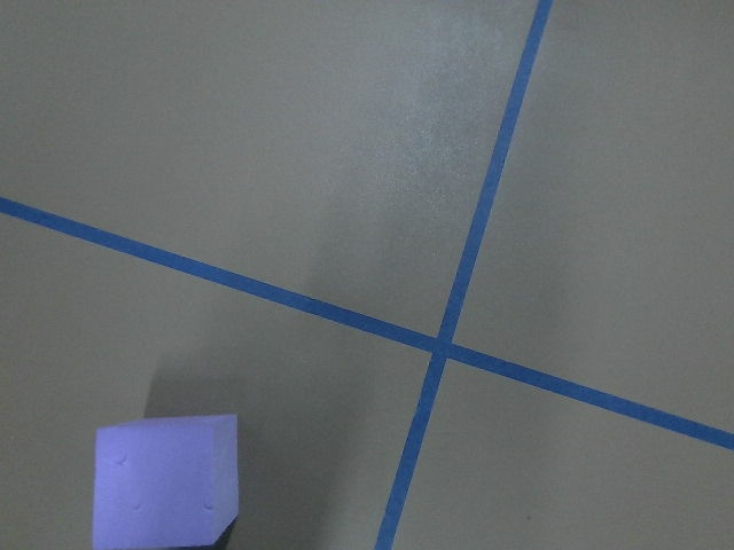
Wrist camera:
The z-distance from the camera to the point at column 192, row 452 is 28 cm.
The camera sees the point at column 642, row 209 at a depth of 37 cm.
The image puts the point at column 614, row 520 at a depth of 33 cm.
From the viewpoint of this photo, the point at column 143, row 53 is 39 cm away.
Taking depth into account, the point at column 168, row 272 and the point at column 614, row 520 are 33 cm apart.
